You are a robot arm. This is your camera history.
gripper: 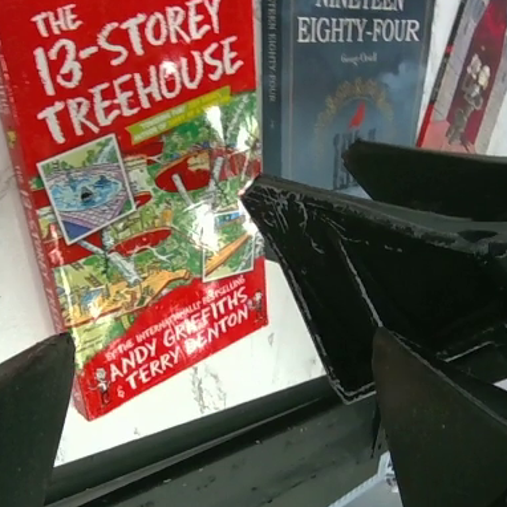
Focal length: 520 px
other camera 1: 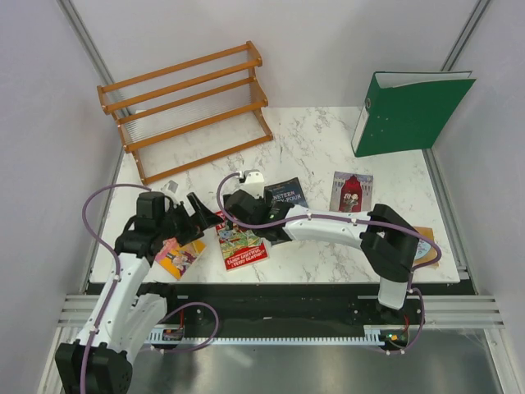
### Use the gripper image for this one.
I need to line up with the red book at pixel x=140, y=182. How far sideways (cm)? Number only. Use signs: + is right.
-4

